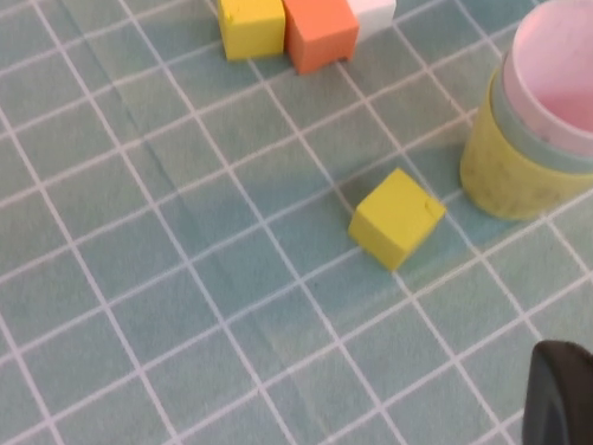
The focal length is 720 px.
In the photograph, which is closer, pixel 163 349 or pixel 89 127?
pixel 163 349

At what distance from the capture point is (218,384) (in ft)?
1.202

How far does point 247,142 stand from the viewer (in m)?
0.419

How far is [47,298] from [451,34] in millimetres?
290

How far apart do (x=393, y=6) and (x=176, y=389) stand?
0.843ft

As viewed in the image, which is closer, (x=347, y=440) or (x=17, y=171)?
(x=347, y=440)

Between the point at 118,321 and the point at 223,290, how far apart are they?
5.5cm

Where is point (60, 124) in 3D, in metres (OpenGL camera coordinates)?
(-0.134, 0.056, -0.414)

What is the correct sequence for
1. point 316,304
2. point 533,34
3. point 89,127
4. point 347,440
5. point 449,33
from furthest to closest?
point 449,33
point 89,127
point 316,304
point 347,440
point 533,34

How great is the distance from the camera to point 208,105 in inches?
16.79

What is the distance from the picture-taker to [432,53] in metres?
0.453

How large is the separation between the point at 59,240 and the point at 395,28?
0.242 meters

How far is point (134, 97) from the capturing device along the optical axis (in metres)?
0.425

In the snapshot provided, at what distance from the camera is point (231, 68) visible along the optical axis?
0.437 metres

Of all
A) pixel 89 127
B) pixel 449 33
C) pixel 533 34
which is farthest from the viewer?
pixel 449 33

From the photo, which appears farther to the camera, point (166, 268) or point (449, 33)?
point (449, 33)

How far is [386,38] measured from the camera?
455 mm

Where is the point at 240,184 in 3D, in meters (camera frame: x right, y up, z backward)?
(-0.032, 0.022, -0.409)

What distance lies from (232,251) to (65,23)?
179mm

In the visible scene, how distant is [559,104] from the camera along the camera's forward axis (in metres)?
0.388

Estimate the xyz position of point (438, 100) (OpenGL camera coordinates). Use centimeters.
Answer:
(8.7, 7.6, -44.0)

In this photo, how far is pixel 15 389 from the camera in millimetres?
359

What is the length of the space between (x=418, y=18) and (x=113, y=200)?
0.225m
